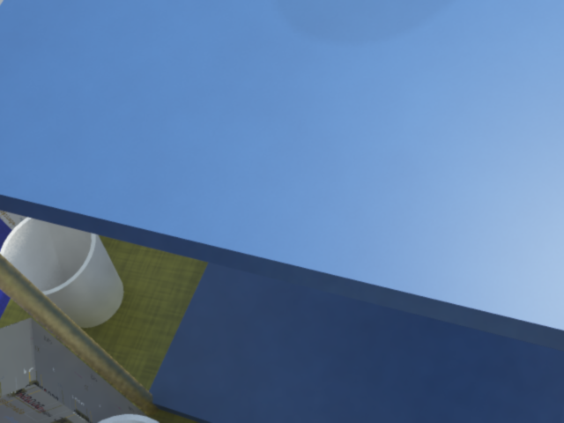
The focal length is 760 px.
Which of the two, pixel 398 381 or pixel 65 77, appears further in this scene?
pixel 398 381

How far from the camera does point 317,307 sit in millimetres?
522

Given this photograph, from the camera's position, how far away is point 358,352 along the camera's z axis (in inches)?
19.61

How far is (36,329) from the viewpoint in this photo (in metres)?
0.383

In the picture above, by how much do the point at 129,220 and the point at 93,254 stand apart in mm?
275

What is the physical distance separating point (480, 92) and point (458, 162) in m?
0.029

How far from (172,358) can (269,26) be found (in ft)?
0.995

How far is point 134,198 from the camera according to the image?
0.834 ft

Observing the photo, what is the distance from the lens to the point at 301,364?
1.647 feet

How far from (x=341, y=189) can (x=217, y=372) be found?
0.996 feet

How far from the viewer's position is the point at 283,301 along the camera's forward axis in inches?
20.86

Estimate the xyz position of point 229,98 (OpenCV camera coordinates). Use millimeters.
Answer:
(-19, -40, 269)

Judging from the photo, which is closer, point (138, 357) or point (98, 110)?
point (98, 110)

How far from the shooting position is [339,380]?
491mm

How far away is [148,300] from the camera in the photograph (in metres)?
0.571

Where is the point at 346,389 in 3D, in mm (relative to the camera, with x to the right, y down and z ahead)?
(42, 114, 486)

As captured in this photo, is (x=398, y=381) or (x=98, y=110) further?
(x=398, y=381)
